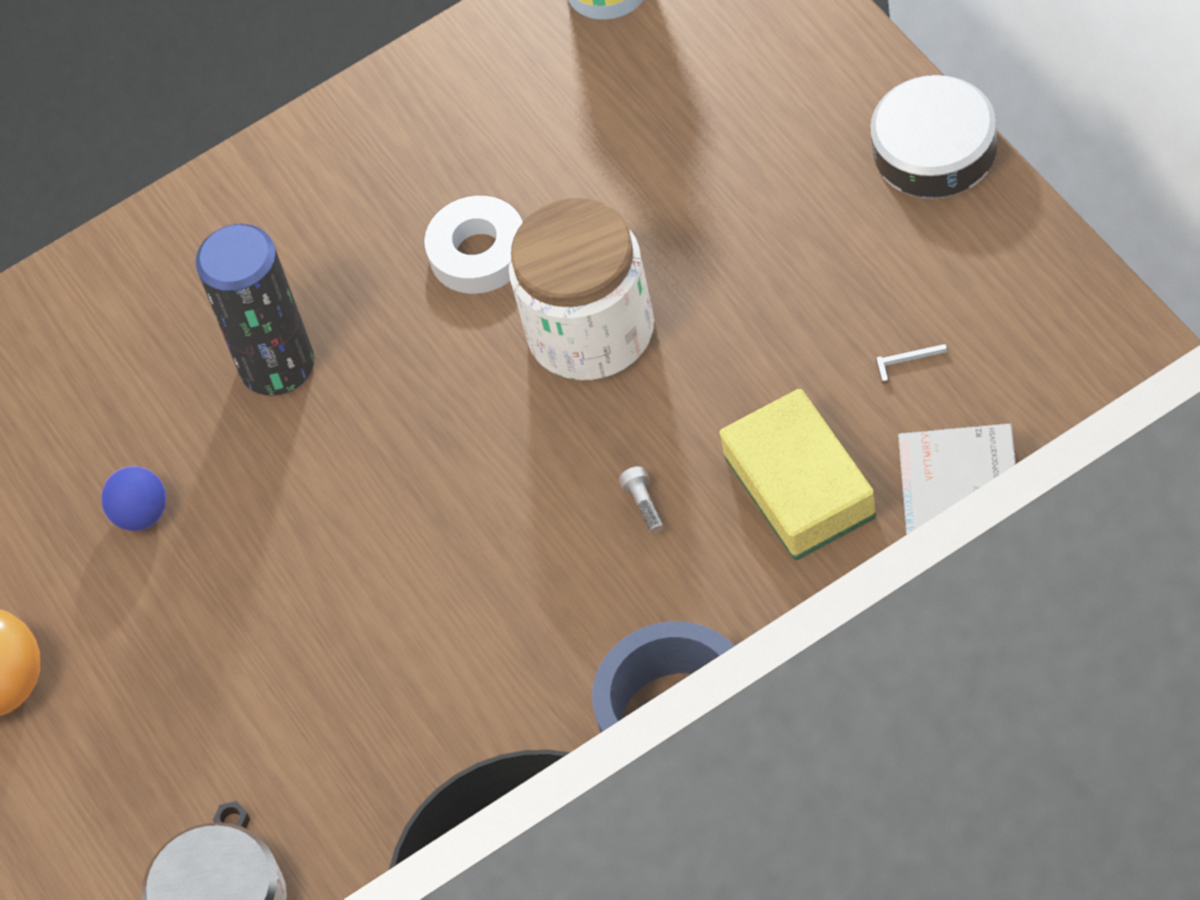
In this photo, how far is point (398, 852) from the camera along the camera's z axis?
201.3cm

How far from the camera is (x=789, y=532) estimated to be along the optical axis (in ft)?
7.107

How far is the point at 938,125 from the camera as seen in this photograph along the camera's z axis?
231.9 cm

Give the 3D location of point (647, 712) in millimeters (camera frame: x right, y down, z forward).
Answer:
(21, 118, 1538)

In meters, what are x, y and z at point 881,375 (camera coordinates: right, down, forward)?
(0.186, -0.049, 2.253)

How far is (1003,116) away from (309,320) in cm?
66.7

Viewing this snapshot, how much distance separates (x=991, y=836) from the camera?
1822 mm

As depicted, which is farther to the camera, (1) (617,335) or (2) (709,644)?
(1) (617,335)

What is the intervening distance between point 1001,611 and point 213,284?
2.457ft

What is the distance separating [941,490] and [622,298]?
9.61 inches

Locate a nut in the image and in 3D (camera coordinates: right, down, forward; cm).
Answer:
(230,810), at (-23.3, 22.7, 214.5)

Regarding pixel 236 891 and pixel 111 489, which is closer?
pixel 236 891

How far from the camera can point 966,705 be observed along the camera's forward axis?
168.7cm

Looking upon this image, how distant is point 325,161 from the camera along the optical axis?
2.418m

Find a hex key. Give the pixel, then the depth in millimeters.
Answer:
(903, 358), 2258 millimeters

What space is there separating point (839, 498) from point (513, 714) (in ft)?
0.816

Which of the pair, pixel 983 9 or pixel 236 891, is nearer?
pixel 236 891

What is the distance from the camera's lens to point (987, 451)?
85.92 inches

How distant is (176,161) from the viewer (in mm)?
3566
